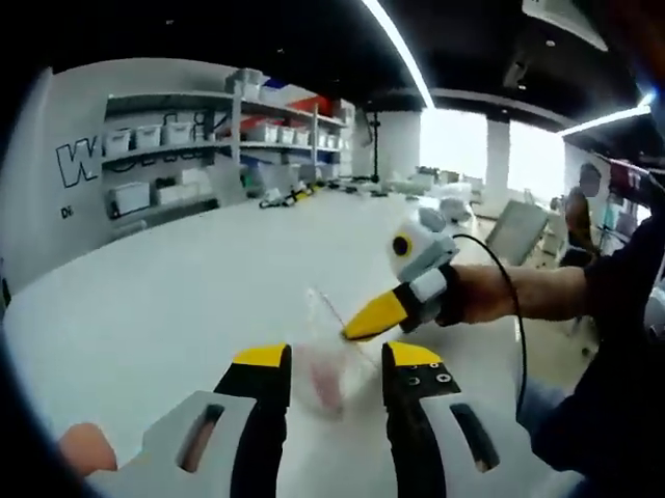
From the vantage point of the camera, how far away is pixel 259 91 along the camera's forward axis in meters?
2.021

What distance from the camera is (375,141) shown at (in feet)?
6.003

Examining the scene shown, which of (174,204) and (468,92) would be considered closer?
(174,204)

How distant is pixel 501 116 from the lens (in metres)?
3.270

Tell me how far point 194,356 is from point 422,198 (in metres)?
1.542

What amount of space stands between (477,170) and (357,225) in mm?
4914

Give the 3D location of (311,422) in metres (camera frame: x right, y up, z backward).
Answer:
(-0.022, -0.151, -0.147)

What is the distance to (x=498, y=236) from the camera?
76.9 centimetres

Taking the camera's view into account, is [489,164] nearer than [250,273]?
No

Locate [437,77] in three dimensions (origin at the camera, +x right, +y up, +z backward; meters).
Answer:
(1.966, 3.355, -2.954)

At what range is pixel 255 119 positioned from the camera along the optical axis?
8.358 feet

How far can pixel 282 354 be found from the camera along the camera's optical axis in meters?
0.092

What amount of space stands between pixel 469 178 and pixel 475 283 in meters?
5.223

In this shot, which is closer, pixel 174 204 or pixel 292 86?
pixel 174 204

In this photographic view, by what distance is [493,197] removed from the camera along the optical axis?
4070 mm

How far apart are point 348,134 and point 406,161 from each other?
158.8 centimetres

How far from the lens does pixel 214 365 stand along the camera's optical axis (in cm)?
19.2

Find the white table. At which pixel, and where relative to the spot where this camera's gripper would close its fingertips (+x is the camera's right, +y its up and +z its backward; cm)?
[186, 301], offset (-24.6, -3.5, -17.1)
